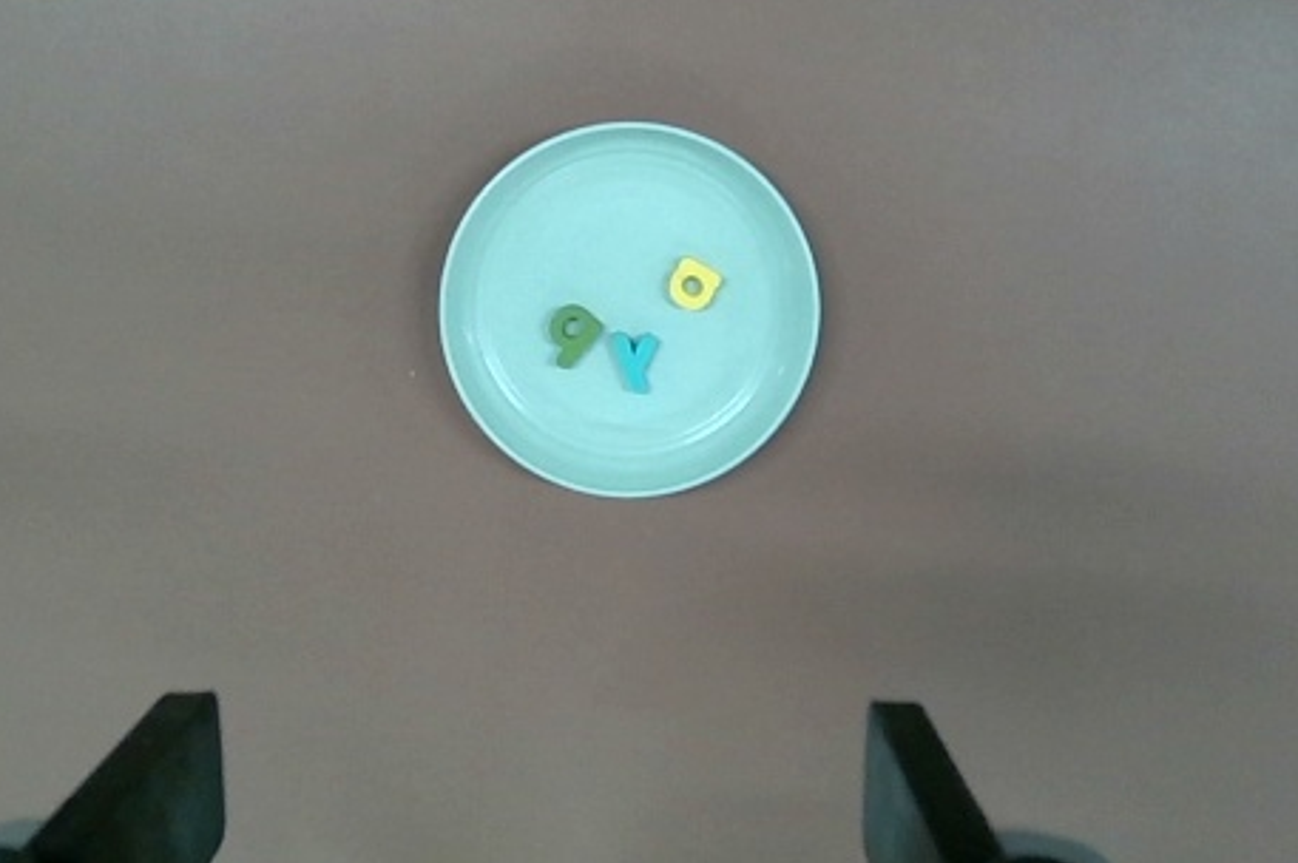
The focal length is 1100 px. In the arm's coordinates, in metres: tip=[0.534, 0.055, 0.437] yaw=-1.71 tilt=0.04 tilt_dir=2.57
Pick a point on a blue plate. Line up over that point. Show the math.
Blue plate: pixel (592, 220)
Spot straight below the gripper: (610, 315)
Offset right in the picture ≈ -0.009 m
Offset up in the picture ≈ 0.052 m
Picture right, in the arm's axes = (cos(yaw), sin(yaw)) = (cos(-1.71), sin(-1.71)) = (-0.139, -0.990)
Picture up, in the arm's axes = (-sin(yaw), cos(yaw)) = (0.990, -0.139)
Move = offset right * picture right + offset up * picture up = -0.009 * (-0.139, -0.990) + 0.052 * (0.990, -0.139) = (0.053, 0.002) m
New position = tip + move = (0.534, 0.055) + (0.053, 0.002) = (0.587, 0.057) m
Length of the move = sqrt(0.053^2 + 0.002^2) = 0.053 m
Lined up before moving (within 0.02 m)? 0.053 >= 0.02, so no
